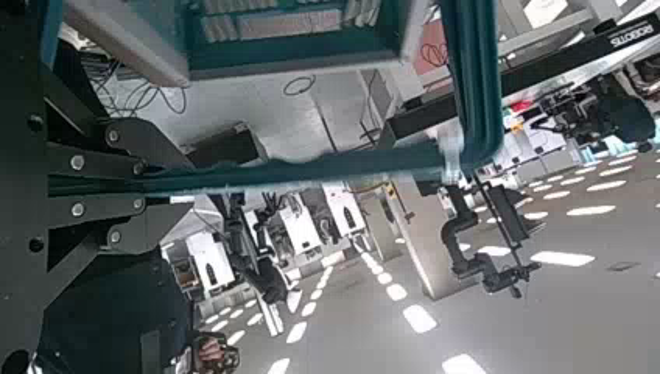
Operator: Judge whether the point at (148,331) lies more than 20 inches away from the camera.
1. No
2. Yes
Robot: 2. Yes
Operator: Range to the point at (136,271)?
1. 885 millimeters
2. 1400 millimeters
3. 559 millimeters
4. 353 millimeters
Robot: 1. 885 millimeters
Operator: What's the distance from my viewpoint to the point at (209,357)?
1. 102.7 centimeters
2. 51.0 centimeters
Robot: 1. 102.7 centimeters
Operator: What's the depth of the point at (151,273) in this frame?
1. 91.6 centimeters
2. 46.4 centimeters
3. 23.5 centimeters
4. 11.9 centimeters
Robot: 1. 91.6 centimeters
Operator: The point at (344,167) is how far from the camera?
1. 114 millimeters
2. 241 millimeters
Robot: 1. 114 millimeters
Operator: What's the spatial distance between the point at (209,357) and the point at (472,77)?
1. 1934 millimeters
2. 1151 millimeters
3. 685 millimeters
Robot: 2. 1151 millimeters
